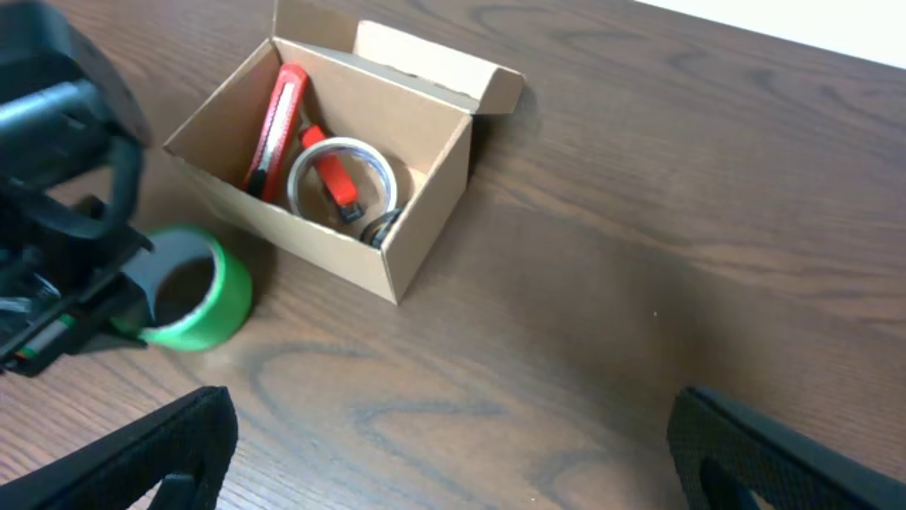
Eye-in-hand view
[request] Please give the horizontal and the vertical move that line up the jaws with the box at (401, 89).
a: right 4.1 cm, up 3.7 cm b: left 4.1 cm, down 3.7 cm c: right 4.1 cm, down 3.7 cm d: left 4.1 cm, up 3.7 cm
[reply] d
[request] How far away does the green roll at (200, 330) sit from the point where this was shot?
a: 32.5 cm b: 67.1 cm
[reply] a
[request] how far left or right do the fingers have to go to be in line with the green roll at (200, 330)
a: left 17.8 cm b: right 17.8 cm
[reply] a
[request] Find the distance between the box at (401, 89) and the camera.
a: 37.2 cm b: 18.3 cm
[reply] a
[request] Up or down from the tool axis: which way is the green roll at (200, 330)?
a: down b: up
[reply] a
